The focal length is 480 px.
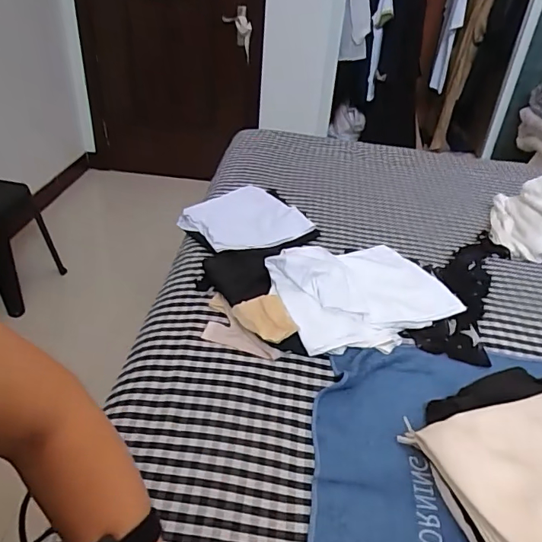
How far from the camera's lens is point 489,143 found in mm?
2532

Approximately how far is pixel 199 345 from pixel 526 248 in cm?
86.0

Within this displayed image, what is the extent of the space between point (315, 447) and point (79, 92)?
7.923 feet

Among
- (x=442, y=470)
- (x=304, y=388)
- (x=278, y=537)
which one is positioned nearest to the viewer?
(x=278, y=537)

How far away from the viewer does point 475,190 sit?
4.982 ft

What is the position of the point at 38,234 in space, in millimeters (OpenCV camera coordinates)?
(-990, -157, 2040)

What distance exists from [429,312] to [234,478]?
0.502 metres

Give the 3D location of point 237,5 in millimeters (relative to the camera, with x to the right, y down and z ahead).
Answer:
(-148, -1188, 2146)

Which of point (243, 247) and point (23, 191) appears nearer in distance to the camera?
point (243, 247)

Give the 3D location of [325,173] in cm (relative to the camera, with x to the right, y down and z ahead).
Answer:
(18.0, -32.2, 158.9)

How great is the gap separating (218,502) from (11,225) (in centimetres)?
162.6

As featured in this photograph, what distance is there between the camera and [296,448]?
705 millimetres

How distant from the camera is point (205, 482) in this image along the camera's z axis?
0.635 m

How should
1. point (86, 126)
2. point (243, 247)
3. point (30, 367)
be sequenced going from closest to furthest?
point (30, 367) < point (243, 247) < point (86, 126)

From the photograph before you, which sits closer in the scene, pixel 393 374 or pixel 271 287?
pixel 393 374

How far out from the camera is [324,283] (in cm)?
90.5

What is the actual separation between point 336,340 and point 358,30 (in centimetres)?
223.5

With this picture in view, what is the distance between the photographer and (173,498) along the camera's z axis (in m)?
0.608

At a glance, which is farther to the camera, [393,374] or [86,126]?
[86,126]

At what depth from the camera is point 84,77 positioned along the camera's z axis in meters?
2.528

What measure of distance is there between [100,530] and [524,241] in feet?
3.876

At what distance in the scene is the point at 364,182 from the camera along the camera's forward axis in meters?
1.563

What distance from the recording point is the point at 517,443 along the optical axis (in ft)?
2.107
